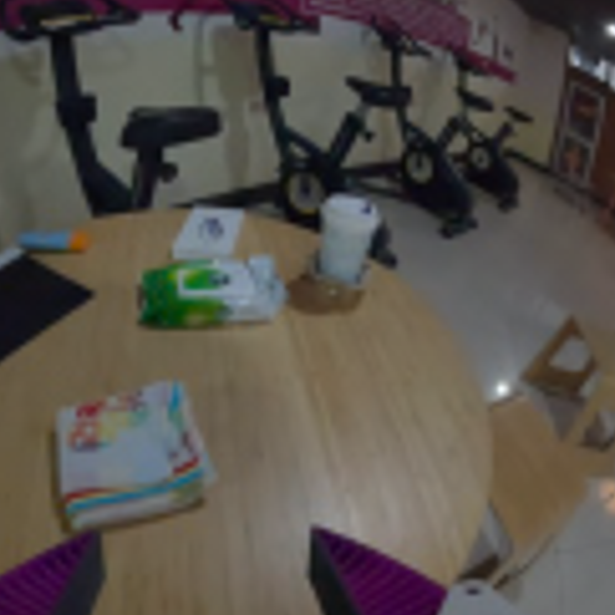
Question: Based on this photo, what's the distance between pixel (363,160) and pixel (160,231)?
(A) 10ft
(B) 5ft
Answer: (A)

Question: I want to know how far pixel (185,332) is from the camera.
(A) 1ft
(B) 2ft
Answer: (B)

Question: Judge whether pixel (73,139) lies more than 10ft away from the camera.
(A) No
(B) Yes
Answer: (A)

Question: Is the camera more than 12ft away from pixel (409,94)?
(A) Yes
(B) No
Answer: (B)

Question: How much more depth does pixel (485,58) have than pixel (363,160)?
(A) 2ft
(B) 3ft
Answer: (B)

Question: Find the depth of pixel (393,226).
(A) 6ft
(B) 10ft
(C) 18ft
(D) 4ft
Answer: (B)

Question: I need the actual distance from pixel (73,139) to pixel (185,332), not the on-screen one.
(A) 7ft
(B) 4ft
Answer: (B)

